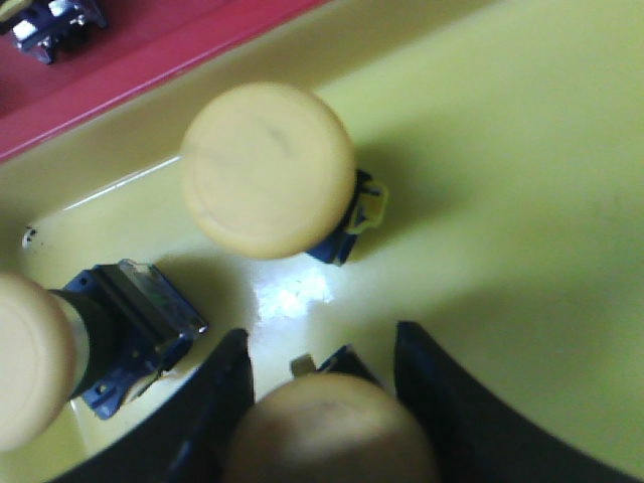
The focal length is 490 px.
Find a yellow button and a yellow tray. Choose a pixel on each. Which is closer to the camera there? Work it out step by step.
Yellow button: at (269, 180), depth ≈ 10.3 cm
Yellow tray: at (495, 113), depth ≈ 17.3 cm
Compare the depths: 10.3 < 17.3
Answer: yellow button
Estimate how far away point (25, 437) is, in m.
0.105
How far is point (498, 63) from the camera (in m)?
0.175
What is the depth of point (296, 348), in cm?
17.5
